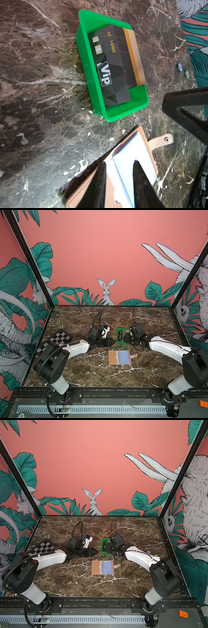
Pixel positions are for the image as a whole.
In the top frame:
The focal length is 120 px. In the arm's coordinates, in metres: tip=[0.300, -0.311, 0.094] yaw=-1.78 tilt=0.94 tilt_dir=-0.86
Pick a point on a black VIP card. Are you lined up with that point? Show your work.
Black VIP card: pixel (112, 72)
Spot straight below the gripper: (78, 154)
Gap right in the picture ≈ 0.023 m
Gap up in the picture ≈ 0.100 m
Picture right, in the arm's axes = (cos(yaw), sin(yaw)) = (cos(-1.78), sin(-1.78)) = (-0.208, -0.978)
Picture up, in the arm's axes = (-sin(yaw), cos(yaw)) = (0.978, -0.208)
Move = gap right * picture right + gap up * picture up = 0.023 * (-0.208, -0.978) + 0.100 * (0.978, -0.208) = (0.093, -0.043) m
New position = tip + move = (0.300, -0.311) + (0.093, -0.043) = (0.393, -0.354) m
Distance to move = sqrt(0.093^2 + (-0.043)^2) = 0.102 m
Lined up (within 0.02 m)? 0.102 >= 0.02, so no
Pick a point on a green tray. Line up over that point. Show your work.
Green tray: pixel (85, 59)
Spot straight below the gripper: (78, 154)
Gap right in the picture ≈ -0.010 m (as if seen from straight overhead; perspective puts the point's pixel right of the landing spot)
Gap up in the picture ≈ 0.111 m
Picture right, in the arm's axes = (cos(yaw), sin(yaw)) = (cos(-1.78), sin(-1.78)) = (-0.208, -0.978)
Picture up, in the arm's axes = (-sin(yaw), cos(yaw)) = (0.978, -0.208)
Move = gap right * picture right + gap up * picture up = -0.010 * (-0.208, -0.978) + 0.111 * (0.978, -0.208) = (0.111, -0.013) m
New position = tip + move = (0.300, -0.311) + (0.111, -0.013) = (0.411, -0.324) m
Distance to move = sqrt(0.111^2 + (-0.013)^2) = 0.112 m
Lined up before moving (within 0.02 m)? 0.112 >= 0.02, so no
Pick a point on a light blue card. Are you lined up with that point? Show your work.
Light blue card: pixel (135, 149)
Spot straight below the gripper: (78, 154)
Gap right in the picture ≈ 0.098 m
Gap up in the picture ≈ -0.004 m
Picture right, in the arm's axes = (cos(yaw), sin(yaw)) = (cos(-1.78), sin(-1.78)) = (-0.208, -0.978)
Picture up, in the arm's axes = (-sin(yaw), cos(yaw)) = (0.978, -0.208)
Move = gap right * picture right + gap up * picture up = 0.098 * (-0.208, -0.978) + (-0.004) * (0.978, -0.208) = (-0.024, -0.095) m
New position = tip + move = (0.300, -0.311) + (-0.024, -0.095) = (0.276, -0.406) m
Distance to move = sqrt((-0.024)^2 + (-0.095)^2) = 0.098 m
Lined up (within 0.02 m)? 0.098 >= 0.02, so no
